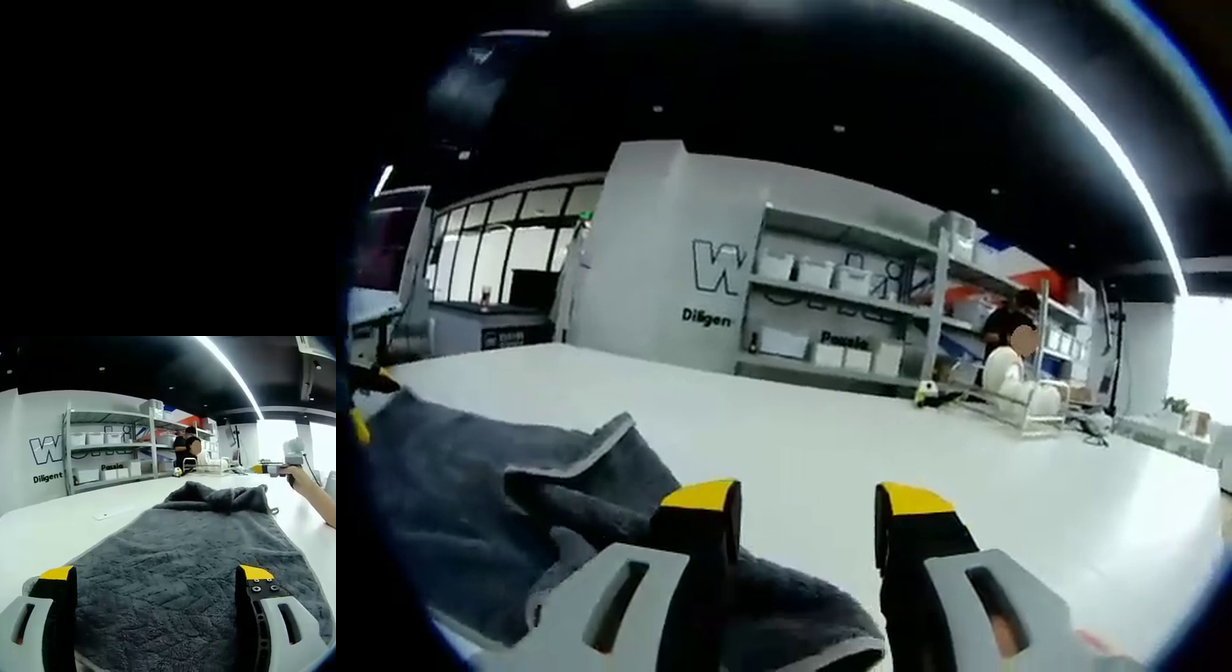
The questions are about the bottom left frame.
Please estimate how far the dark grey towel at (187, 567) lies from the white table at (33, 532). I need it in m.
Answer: 0.39
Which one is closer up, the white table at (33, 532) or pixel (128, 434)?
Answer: white table at (33, 532)
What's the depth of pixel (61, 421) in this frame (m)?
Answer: 1.80
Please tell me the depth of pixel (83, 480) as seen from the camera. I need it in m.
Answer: 2.05
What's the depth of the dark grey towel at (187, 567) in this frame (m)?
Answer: 0.17
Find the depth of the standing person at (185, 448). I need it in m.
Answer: 2.59
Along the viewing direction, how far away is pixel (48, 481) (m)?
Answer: 1.86
